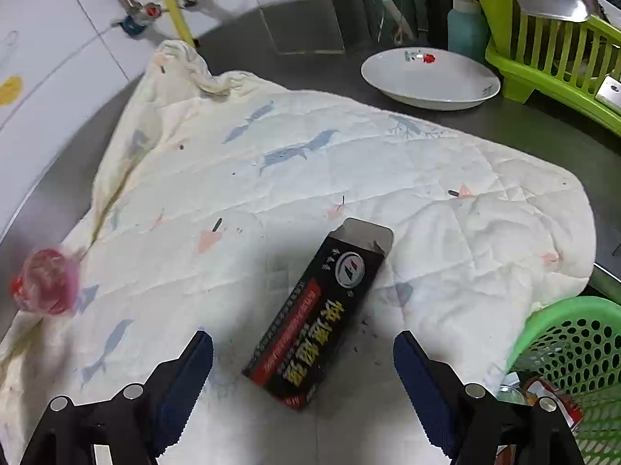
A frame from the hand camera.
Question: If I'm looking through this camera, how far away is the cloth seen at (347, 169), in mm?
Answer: 242 mm.

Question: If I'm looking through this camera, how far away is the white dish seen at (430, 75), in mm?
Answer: 305 mm.

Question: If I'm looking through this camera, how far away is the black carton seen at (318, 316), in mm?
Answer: 164 mm.

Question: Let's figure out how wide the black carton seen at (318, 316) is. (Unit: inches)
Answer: 1.7 in, roughly.

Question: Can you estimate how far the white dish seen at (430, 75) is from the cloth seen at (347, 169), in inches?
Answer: Around 9.4 in, point to point.

